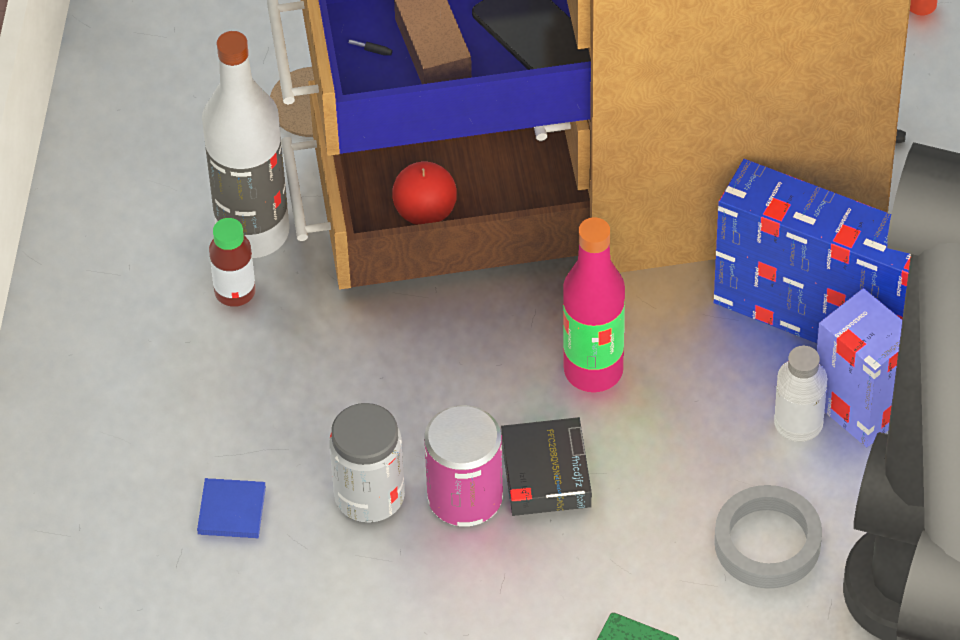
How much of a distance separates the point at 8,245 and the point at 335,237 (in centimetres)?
34.4

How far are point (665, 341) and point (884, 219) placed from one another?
273mm

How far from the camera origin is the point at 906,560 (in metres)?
3.70

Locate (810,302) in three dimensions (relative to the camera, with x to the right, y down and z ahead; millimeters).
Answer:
(328, -17, 3936)

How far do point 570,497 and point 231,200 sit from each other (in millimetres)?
465

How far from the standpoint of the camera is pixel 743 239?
3908mm

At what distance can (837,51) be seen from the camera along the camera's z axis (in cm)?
380.5

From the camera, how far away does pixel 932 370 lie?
10.900 ft

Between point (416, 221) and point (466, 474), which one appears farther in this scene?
point (416, 221)

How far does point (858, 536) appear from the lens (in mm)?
3854

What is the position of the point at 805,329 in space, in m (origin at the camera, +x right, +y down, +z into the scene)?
(0.326, 0.010, 3.977)

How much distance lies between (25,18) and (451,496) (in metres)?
0.68

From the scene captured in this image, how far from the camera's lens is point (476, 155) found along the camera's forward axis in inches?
162.02

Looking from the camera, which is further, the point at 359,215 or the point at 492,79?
the point at 359,215

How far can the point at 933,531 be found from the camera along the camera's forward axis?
10.901 feet

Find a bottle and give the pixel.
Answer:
(800, 395)

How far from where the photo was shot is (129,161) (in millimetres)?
4138
